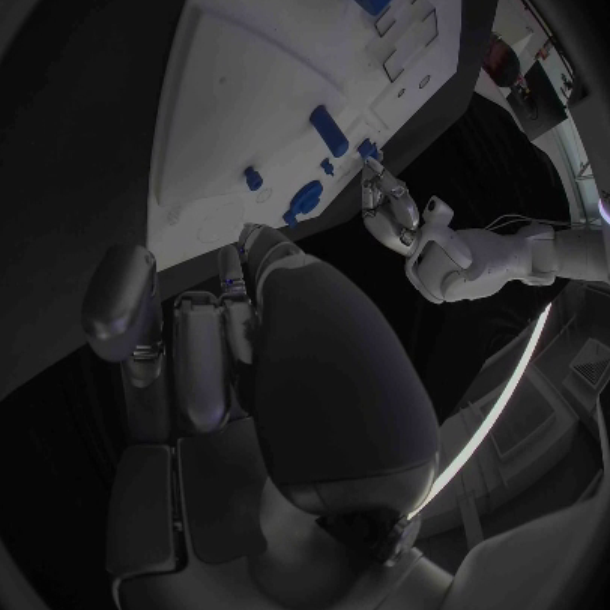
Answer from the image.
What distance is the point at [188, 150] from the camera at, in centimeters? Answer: 9.5 cm from the camera.
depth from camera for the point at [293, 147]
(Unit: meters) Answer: Its depth is about 0.165 m.
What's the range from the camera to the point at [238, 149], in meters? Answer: Close to 0.124 m.
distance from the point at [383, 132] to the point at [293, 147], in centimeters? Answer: About 20.7 cm apart.
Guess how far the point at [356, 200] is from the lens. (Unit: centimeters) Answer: Depth: 62.8 cm.
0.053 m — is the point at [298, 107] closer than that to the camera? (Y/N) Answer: N
